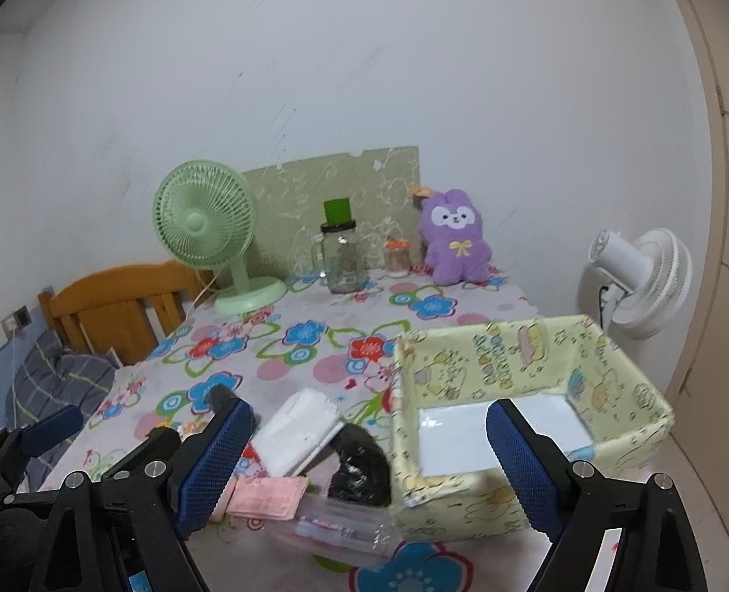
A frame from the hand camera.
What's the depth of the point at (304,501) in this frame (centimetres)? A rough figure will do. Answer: 21cm, roughly.
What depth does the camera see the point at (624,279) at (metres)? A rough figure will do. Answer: 0.56m or so.
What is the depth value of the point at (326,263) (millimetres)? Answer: I'd say 634mm.
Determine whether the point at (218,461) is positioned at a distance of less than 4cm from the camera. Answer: no
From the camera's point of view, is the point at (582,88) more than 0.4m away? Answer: yes
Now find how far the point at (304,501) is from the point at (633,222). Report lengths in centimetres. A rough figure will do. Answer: About 102cm.
